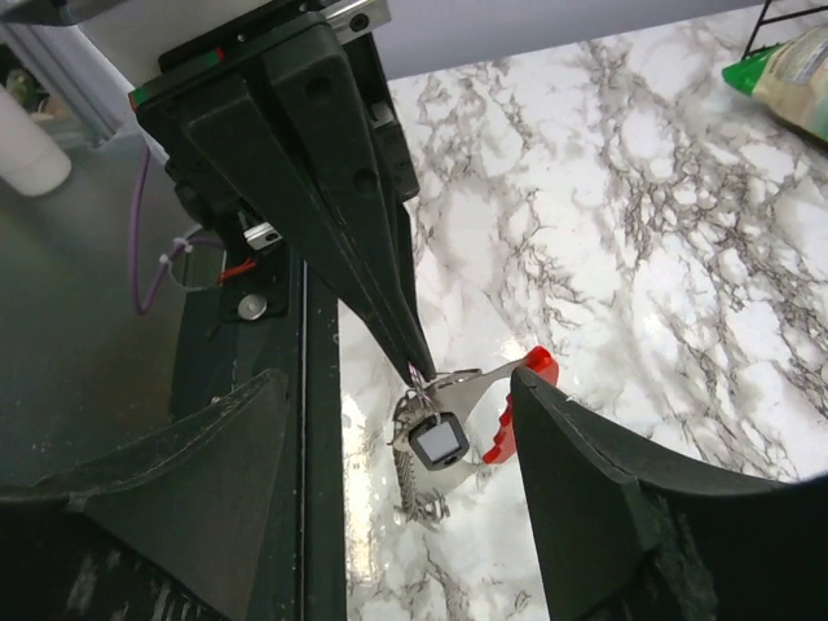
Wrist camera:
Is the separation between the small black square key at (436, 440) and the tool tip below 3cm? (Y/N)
N
